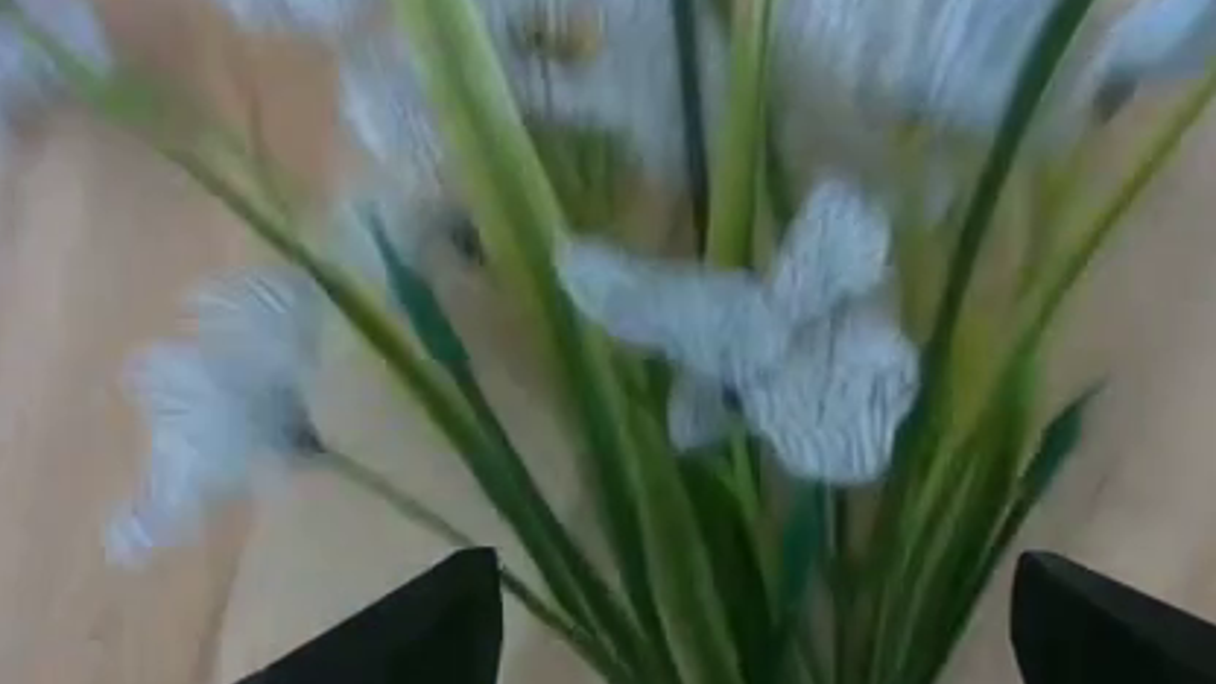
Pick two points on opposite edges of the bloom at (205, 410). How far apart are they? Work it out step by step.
Real size ≈ 2.6 cm
Opposite edges: (163, 345), (250, 480)
Size in the image = √((250 − 163)² + (480 − 345)²) = 161 px
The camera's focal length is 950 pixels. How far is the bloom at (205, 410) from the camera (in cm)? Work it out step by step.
Depth = focal length × real size ÷ size in the image = 950 × 2.6 ÷ 161 = 15.3 cm
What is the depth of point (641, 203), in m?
0.13
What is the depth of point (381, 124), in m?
0.14
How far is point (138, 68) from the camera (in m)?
0.14
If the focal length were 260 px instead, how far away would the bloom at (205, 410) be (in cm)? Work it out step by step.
Depth = focal length × real size ÷ size in the image = 260 × 2.6 ÷ 161 = 4.2 cm
